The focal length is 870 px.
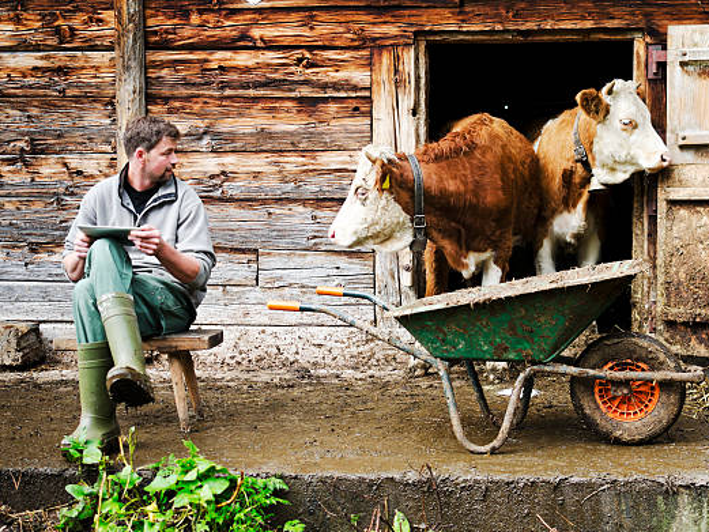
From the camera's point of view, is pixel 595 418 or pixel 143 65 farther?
pixel 143 65

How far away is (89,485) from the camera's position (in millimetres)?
3521

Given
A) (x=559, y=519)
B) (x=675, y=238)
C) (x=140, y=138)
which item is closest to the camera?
(x=559, y=519)

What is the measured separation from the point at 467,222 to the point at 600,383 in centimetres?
167

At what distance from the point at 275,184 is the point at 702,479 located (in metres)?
3.40

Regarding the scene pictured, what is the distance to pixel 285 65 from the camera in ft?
18.7

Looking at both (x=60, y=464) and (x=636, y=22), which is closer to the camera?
(x=60, y=464)

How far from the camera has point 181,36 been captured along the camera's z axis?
577 cm

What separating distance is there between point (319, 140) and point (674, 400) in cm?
298

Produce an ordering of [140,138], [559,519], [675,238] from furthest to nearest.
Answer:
[675,238], [140,138], [559,519]

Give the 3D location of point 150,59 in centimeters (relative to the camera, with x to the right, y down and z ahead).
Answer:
(-135, -137, 581)

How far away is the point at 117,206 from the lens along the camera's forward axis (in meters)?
4.22

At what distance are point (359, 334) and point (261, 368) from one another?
0.69 m

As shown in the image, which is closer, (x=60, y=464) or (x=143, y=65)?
(x=60, y=464)

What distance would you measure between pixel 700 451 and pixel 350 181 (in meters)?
2.88

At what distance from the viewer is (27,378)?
5.68 m

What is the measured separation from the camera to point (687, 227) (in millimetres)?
5131

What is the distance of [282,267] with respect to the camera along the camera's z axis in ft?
19.1

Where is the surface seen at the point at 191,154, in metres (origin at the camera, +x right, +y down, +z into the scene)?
(-1.08, -0.74, 5.82)

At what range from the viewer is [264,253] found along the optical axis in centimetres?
582

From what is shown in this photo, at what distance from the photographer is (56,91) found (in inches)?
234

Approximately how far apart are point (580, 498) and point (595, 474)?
4.5 inches

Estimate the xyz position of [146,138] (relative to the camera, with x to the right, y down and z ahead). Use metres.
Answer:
(-0.98, -0.60, 4.12)
